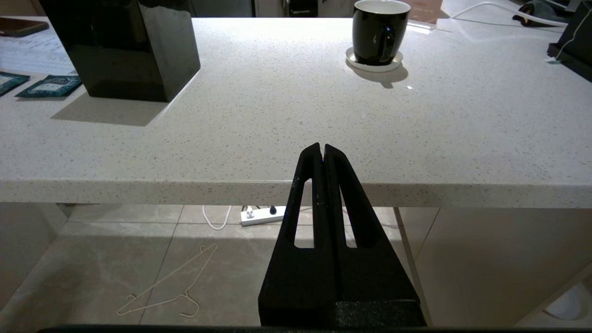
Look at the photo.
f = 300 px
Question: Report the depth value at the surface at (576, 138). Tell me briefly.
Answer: Its depth is about 38.9 centimeters.

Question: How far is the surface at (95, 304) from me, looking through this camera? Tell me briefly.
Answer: It's about 110.7 centimeters away.

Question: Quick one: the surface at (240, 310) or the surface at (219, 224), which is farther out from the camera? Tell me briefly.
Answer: The surface at (219, 224), by depth.

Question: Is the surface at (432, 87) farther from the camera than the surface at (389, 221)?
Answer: No.

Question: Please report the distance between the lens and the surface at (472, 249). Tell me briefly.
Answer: The camera is 74.9 centimeters from the surface at (472, 249).

